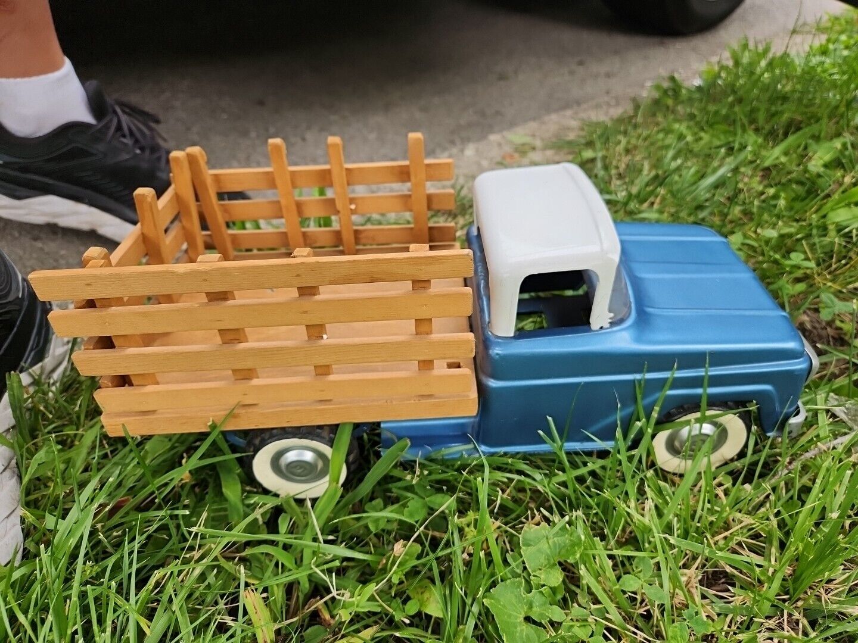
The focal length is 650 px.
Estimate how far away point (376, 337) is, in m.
0.285
